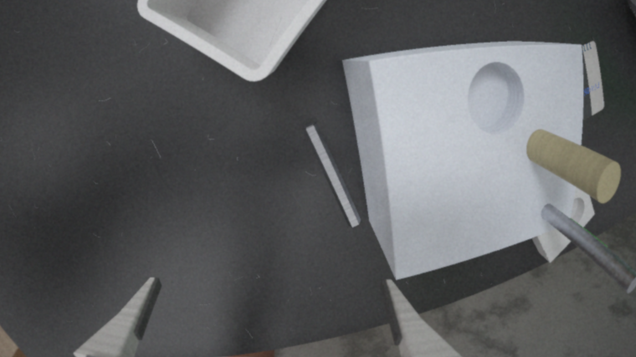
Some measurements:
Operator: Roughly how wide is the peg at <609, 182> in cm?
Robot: ~1.6 centimetres
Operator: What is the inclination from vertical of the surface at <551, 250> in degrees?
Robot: ~89°
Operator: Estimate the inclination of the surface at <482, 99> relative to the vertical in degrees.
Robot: ~90°
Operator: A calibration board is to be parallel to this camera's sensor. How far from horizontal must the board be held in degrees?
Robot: ~22°
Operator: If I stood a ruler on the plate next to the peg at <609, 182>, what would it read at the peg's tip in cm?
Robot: ~4.3 centimetres
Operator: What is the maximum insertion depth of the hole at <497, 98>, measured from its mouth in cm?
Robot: ~1.2 centimetres
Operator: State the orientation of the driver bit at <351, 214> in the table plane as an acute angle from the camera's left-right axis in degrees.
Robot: ~66°
